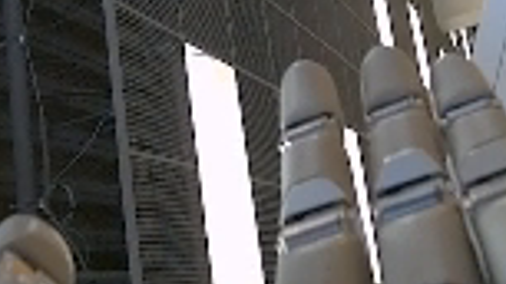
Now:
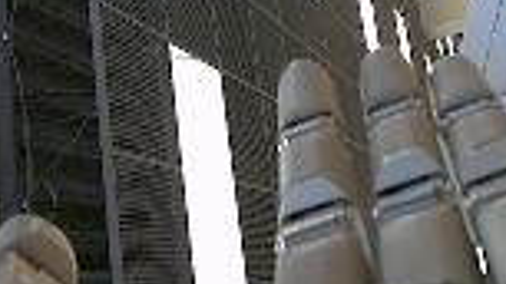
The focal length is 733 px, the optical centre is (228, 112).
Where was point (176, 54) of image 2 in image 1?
[191, 52]
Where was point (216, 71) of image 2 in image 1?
[230, 67]
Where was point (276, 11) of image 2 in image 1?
[289, 7]
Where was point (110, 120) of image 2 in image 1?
[127, 120]
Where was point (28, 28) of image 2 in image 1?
[42, 28]
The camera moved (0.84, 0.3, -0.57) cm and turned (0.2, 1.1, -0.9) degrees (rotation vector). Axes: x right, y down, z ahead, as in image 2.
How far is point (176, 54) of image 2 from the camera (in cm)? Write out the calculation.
Match in image 1: (191, 52)
Lens distortion: small
Without the rotation = (191, 52) rotated by (-0.2, -1.1, 0.9) degrees = (178, 54)
Disparity in x = 178 - 176 = 2 px, too small to triangulate
Depth by eye ≈ 394.4 cm
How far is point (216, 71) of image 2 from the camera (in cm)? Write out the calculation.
Match in image 1: (230, 67)
Lens distortion: small
Without the rotation = (230, 67) rotated by (-0.2, -1.1, 0.9) degrees = (217, 69)
Disparity in y = 69 - 71 = -2 px, too small to triangulate
Depth by eye ≈ 439.0 cm
